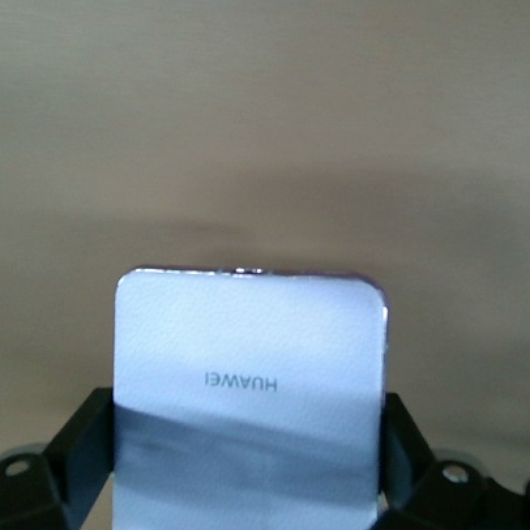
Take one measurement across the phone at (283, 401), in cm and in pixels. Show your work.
Physical size ≈ 7.4 cm
Endpoints: (115, 401), (383, 401)
Size in the image = 383 − 115 = 268 px
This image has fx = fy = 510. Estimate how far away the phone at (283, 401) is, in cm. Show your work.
Depth = focal length × physical size / size in the image = 510 × 7.4 / 268 = 14.1 cm
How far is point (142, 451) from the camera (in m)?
0.14
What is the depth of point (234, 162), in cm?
20.5
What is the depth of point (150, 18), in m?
0.19
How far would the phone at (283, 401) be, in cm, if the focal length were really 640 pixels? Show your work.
Depth = focal length × physical size / size in the image = 640 × 7.4 / 268 = 17.7 cm
